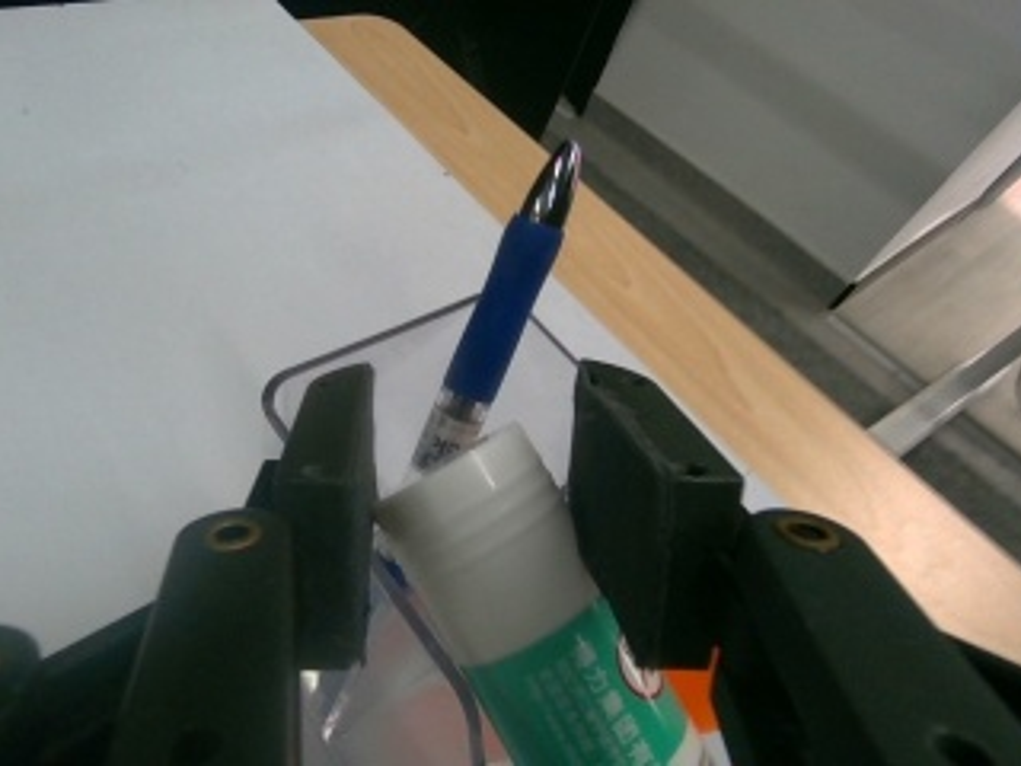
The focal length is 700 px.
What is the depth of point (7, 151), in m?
0.29
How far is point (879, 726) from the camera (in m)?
0.05
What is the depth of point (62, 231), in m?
0.27
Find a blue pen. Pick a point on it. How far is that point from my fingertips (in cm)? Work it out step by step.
Where the fingertips would meet: at (468, 422), depth ≈ 11.2 cm
Blue pen: at (534, 231), depth ≈ 13.3 cm
Ahead = object depth - fingertip depth = 13.3 - 11.2 = 2.1 cm
Right of the fingertips ≈ 1.4 cm
Down from the fingertips ≈ -3.5 cm
Total distance = √(ahead² + right² + down²) = √(2.1² + 1.4² + (-3.5)²) = 4.3 cm
